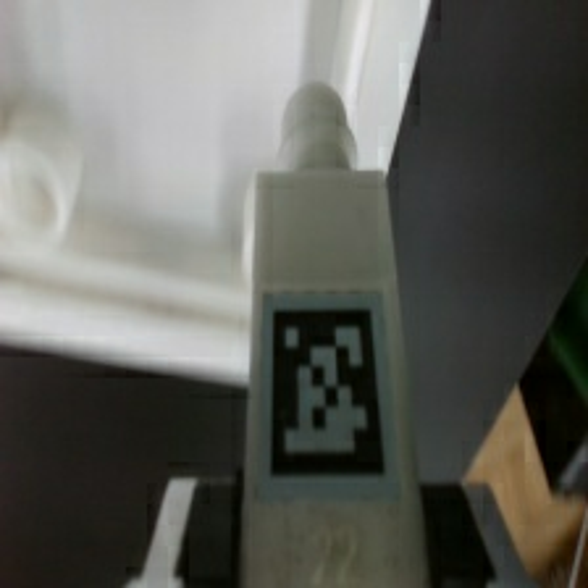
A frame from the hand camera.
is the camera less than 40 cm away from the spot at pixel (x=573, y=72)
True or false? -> true
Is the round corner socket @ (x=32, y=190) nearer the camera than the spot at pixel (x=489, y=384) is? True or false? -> true
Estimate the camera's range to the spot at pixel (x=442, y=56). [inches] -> Close to 7.9 in.
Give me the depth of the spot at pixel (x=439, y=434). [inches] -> It's 12.1 in away.
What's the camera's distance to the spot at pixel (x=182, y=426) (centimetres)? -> The depth is 28.5 cm.
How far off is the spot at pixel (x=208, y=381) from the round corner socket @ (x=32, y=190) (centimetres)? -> 11.6 cm
